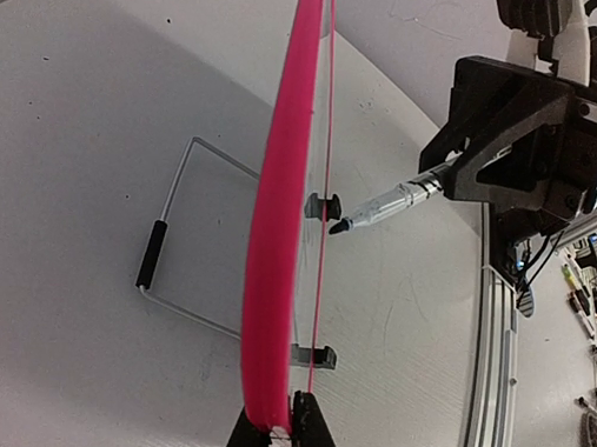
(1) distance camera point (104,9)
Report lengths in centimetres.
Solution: approximately 36.7 cm
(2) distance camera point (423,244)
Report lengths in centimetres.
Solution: approximately 51.4 cm
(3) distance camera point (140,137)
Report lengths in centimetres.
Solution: approximately 33.2 cm
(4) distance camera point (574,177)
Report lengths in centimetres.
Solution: approximately 18.0 cm
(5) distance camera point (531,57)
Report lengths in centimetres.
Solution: approximately 18.7 cm
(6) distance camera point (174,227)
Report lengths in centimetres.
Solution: approximately 31.6 cm
